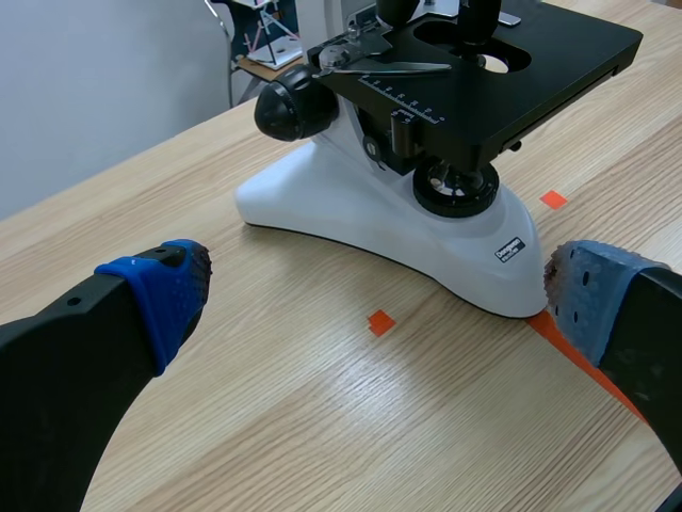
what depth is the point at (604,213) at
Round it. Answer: 15 inches
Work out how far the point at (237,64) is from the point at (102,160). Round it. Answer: 21 inches
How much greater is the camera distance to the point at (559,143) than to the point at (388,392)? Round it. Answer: 6 inches
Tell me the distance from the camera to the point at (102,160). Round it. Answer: 52 inches
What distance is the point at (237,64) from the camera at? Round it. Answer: 49 inches
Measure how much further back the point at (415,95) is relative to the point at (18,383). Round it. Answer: 6 inches
